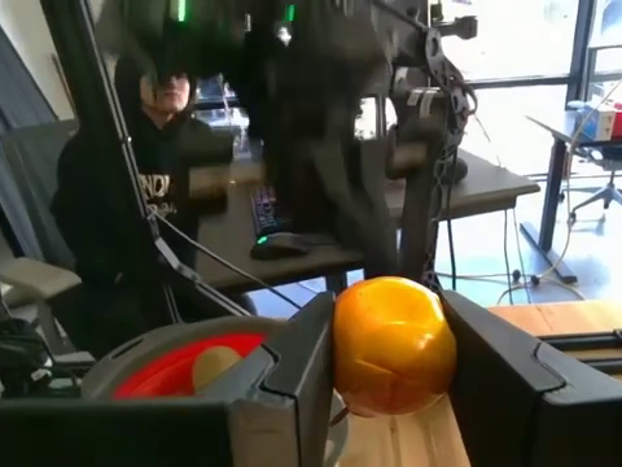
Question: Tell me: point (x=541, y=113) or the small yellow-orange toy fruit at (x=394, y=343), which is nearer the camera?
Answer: The nearer to the camera, of point (x=541, y=113) and the small yellow-orange toy fruit at (x=394, y=343), is the small yellow-orange toy fruit at (x=394, y=343).

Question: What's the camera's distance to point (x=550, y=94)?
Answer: The distance between the lens and point (x=550, y=94) is 10.4 feet.

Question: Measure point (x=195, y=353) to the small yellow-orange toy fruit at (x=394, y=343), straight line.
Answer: The direct distance between point (x=195, y=353) and the small yellow-orange toy fruit at (x=394, y=343) works out to 1.2 feet.

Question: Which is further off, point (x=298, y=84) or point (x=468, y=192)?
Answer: Between point (x=298, y=84) and point (x=468, y=192), the one lying at greater depth is point (x=468, y=192).

